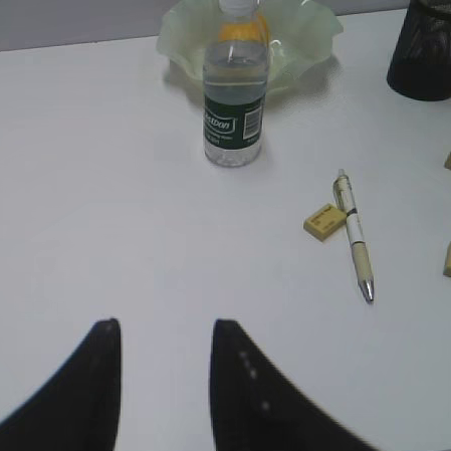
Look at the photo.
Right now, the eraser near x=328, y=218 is 352 millimeters from the gripper tips.
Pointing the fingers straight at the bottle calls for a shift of 68 millimeters to the right and 47 millimeters up.
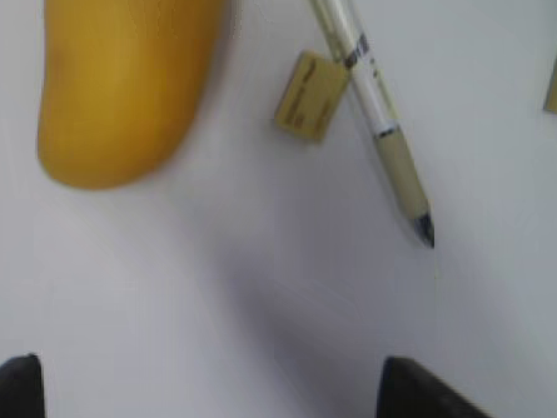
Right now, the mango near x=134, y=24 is 137 millimeters from the gripper tips.
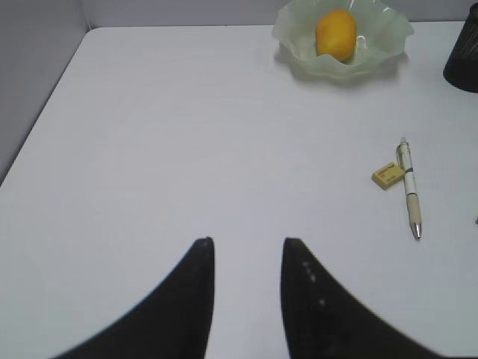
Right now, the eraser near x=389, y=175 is 354 millimeters from the gripper tips.
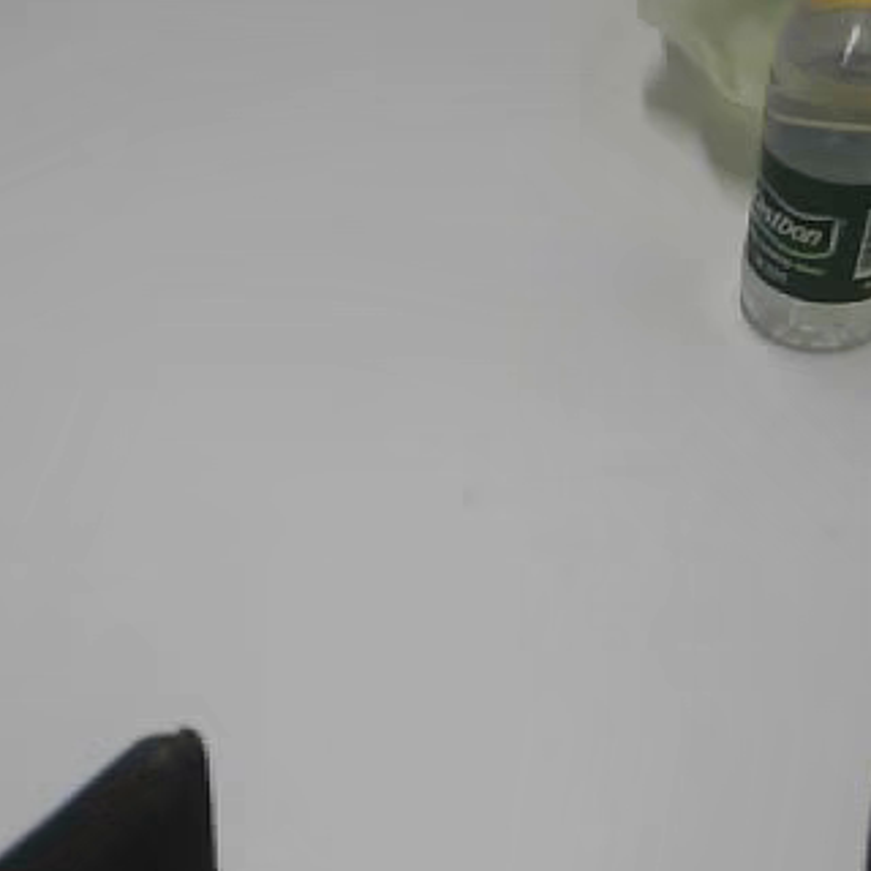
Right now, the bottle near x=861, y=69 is 364 millimeters from the gripper tips.
